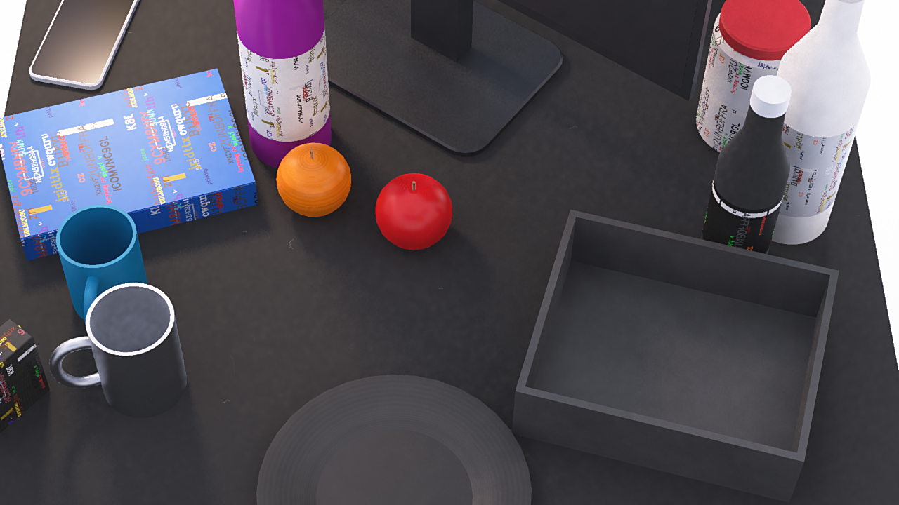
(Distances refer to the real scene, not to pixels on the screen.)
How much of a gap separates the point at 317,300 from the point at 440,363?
12.6 cm

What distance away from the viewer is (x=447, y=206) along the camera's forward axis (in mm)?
1543

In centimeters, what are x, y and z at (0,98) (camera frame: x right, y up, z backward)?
(-64.3, 22.1, -251.3)

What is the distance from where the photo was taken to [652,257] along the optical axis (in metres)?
1.527

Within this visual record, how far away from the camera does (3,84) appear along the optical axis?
2.529 metres

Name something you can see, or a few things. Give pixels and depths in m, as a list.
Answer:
- bottle (751, 173): 1.432 m

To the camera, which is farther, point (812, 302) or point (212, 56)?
point (212, 56)

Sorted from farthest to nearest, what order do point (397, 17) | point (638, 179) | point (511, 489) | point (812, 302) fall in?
point (397, 17)
point (638, 179)
point (812, 302)
point (511, 489)

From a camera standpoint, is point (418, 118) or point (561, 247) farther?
point (418, 118)

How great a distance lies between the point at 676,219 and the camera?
5.241 feet

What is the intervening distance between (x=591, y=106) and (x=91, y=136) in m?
0.469

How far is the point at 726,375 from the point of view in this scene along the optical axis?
4.903ft

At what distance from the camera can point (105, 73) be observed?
168.7 cm

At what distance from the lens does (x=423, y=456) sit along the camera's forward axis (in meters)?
1.442

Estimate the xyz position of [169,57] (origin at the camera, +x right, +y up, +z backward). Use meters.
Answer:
(-0.272, 0.190, -1.706)

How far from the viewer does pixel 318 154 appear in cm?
155.7

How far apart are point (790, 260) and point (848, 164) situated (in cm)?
19.4

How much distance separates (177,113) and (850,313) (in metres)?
0.635
